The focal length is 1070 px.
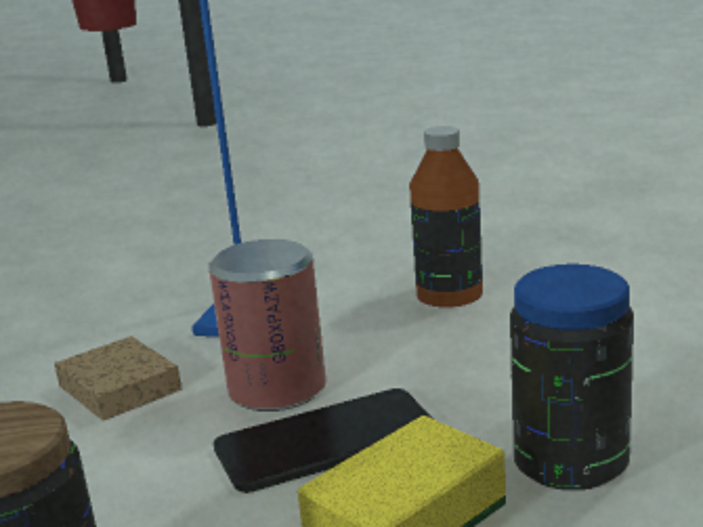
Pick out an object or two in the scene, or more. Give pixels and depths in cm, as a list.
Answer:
- phone [311, 439]: 73.8 cm
- bottle [445, 223]: 90.9 cm

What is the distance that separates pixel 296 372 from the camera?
0.79 meters

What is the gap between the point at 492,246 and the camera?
106.3cm

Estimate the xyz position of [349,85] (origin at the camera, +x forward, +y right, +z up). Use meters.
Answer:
(1.765, -0.002, 0.288)

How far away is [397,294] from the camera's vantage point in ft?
3.19

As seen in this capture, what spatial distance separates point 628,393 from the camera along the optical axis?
652 millimetres

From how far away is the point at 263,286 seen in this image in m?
0.75

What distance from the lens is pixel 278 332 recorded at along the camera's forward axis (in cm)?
76.8

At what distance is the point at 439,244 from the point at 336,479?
1.083ft

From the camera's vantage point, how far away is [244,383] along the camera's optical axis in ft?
2.59

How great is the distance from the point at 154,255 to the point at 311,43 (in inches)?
43.07

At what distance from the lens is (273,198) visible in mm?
1255

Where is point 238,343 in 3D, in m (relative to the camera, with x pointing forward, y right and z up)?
(0.776, -0.080, -0.057)
